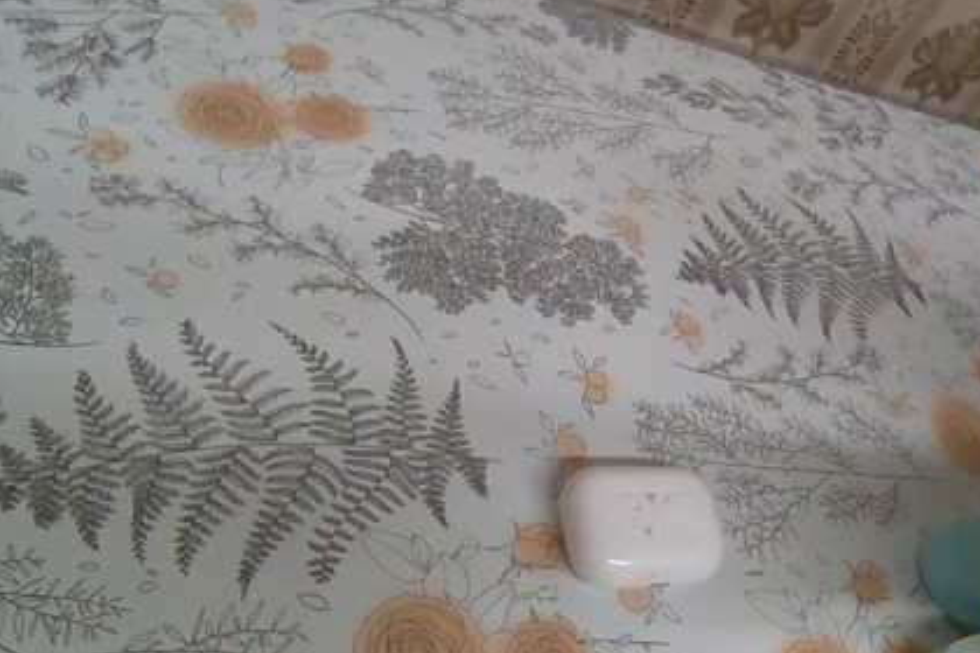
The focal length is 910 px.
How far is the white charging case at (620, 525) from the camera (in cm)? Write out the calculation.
Actual size ≈ 5.6 cm
Opposite edges: (563, 530), (716, 517)
Size in pixels = √((716 − 563)² + (530 − 517)²) = 154 px
Depth = focal length × actual size / size in pixels = 910 × 5.6 / 154 = 33.1 cm
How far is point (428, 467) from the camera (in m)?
0.318
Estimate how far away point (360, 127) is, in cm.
40.2
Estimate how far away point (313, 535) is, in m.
0.288
